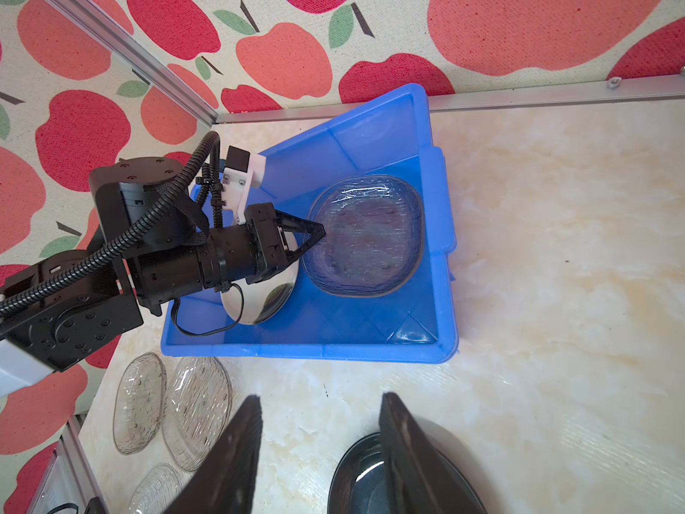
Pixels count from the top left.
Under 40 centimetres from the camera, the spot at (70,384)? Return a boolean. false
